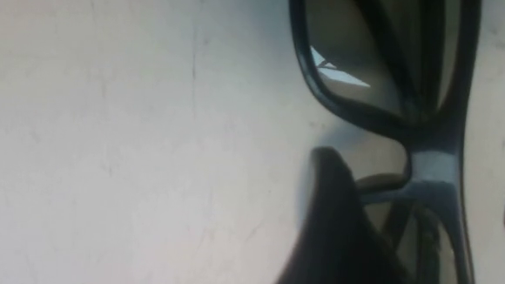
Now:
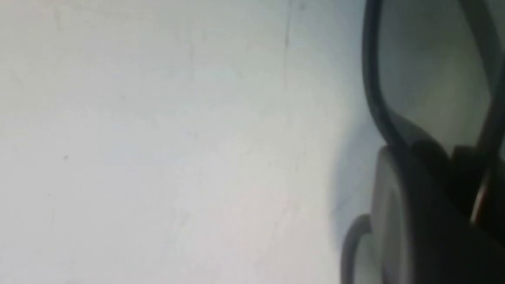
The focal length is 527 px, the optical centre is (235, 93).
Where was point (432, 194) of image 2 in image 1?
on the gripper
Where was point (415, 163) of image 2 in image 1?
on the gripper
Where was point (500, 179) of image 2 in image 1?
on the gripper
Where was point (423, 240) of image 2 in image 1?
on the gripper
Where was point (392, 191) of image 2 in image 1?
on the gripper
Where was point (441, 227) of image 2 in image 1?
on the gripper
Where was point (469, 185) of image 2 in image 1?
on the gripper
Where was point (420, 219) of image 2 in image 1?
on the gripper
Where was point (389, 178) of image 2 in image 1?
on the gripper
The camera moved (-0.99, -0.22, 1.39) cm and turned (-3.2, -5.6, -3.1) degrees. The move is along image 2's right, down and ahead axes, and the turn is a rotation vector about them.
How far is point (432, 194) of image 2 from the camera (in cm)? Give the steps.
Same point in image 1: it moves with the camera, so can't triangulate
Depth by eye ≈ 9.3 cm
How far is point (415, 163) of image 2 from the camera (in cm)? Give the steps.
Same point in image 1: it moves with the camera, so can't triangulate
Depth by eye ≈ 10.5 cm
